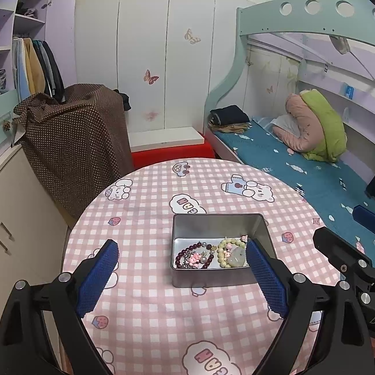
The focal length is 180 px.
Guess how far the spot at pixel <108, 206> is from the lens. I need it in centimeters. The depth is 37.0 centimetres.
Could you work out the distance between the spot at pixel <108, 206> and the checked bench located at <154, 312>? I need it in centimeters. The distance is about 24.8 centimetres.
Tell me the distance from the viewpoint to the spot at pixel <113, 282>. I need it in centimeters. It's about 23.7 centimetres away.
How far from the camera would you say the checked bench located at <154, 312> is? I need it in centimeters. Depth: 20.7 centimetres.
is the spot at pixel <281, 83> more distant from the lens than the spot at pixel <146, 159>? yes
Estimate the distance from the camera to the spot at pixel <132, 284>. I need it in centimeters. I'd say 24.0 centimetres.
